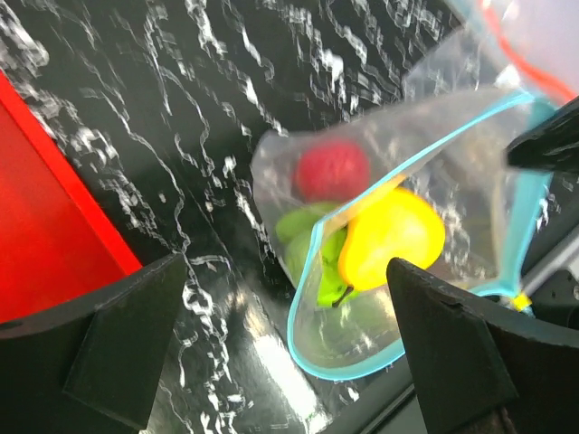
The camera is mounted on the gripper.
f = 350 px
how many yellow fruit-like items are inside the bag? There is one.
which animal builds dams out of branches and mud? Beavers build dams out of branches and mud.
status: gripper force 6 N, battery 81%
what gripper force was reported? 6 N
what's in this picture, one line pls A clear teal-trimmed bag with colorful fruit-like items inside, on a black marbled surface, seen between gripper fingers.
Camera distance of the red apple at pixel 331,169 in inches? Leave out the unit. 15.0
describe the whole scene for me An open see-through bag with teal edging lies on a black surface with white marble-like veins, holding red, yellow and green items that look like fruit. A flat-sided red object is at the left edge. Dark gripper fingers show at the bottom, and another dark blurry shape is at the right.
